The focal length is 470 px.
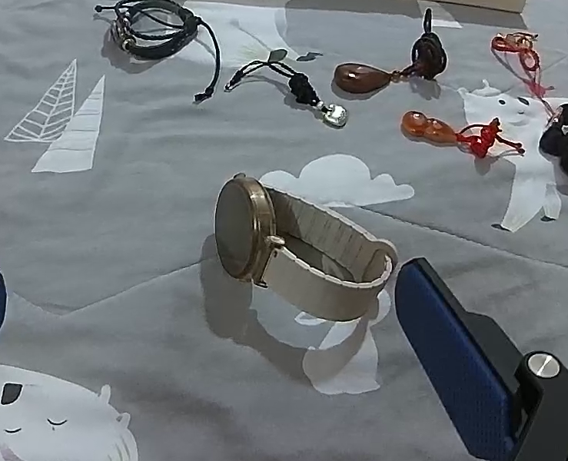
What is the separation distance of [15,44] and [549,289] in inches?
14.97

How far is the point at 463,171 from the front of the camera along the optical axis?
25.7cm

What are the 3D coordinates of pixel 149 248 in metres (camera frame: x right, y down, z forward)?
(-0.061, 0.009, 0.213)

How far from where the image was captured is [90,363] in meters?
0.18

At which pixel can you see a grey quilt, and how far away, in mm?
[120,197], 226 mm

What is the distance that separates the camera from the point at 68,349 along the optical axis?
181mm

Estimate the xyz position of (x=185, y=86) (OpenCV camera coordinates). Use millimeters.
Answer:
(-60, -88, 277)

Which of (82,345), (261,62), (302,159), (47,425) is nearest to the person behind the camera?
(47,425)

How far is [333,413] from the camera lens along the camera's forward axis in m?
0.18

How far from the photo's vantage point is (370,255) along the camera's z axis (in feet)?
0.68

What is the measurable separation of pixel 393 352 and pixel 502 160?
140 mm

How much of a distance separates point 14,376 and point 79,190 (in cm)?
10.2

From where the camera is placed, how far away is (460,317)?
95 millimetres

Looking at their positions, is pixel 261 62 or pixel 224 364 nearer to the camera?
pixel 224 364

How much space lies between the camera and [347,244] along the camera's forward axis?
0.21 meters

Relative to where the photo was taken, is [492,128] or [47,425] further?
[492,128]

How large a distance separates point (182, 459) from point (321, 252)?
0.11 meters

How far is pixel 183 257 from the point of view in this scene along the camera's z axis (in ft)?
0.70
